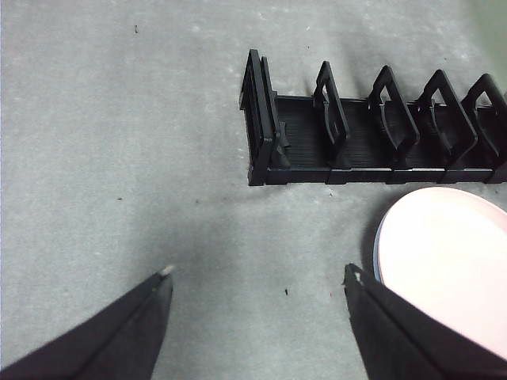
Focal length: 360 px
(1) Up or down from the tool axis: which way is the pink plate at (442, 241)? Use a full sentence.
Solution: In the end effector's frame, the vertical direction toward the pink plate at (442, 241) is down.
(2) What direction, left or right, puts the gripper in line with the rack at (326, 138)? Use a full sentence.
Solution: Measured against the claw, the rack at (326, 138) lies right.
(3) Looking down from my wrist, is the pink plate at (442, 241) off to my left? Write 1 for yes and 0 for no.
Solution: 0
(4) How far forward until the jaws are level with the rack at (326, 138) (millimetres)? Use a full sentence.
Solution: The axial distance from the jaws to the rack at (326, 138) is 303 millimetres.
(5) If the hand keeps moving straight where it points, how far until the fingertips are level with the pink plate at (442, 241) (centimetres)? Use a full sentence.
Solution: Along where the gripper points, the separation between its tips and the pink plate at (442, 241) is 23.7 centimetres.
